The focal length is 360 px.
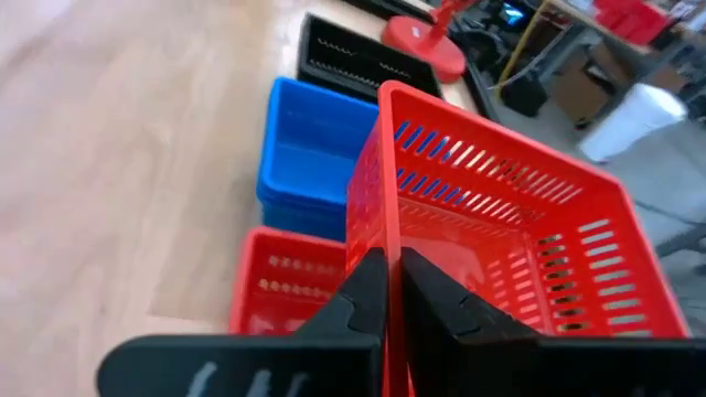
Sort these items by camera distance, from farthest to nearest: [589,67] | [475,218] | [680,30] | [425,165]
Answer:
[589,67], [680,30], [475,218], [425,165]

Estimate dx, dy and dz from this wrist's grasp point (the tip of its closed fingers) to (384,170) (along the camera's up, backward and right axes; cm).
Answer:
(2.8, -0.6, -0.1)

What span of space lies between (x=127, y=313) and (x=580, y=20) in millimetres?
2695

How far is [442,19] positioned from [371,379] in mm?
609

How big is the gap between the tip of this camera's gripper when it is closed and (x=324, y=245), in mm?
95

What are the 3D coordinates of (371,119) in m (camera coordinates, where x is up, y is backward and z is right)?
(0.067, -0.302, 0.013)

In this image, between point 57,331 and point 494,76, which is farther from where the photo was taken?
point 494,76

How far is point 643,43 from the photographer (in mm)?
2316

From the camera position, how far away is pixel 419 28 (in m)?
0.58

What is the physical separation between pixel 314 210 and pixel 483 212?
0.10 meters

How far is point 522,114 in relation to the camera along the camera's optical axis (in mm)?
2690

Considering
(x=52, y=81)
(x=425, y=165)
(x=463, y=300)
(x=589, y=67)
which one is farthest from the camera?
(x=589, y=67)

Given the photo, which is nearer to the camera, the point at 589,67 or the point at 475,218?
the point at 475,218

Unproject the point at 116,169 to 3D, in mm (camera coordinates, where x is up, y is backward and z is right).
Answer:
(21, -247, -167)

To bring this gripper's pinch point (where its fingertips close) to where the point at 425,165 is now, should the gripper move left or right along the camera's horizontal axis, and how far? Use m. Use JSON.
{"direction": "right", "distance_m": 0.023}

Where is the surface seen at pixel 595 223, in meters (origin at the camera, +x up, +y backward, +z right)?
(-0.012, -0.186, 0.125)

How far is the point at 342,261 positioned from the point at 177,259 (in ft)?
0.35

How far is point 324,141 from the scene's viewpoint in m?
0.31

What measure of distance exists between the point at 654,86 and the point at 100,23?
3.55 m

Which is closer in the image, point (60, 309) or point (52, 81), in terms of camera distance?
point (60, 309)

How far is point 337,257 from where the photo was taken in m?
0.21

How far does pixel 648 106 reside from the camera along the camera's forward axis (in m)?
2.40

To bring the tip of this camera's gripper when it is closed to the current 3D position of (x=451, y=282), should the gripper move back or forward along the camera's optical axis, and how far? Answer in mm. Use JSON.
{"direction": "back", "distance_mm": 30}

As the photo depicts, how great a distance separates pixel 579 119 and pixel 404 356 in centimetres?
355.3

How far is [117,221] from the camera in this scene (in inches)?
8.89

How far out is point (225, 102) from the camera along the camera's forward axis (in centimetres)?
33.2

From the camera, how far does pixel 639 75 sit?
267.7cm
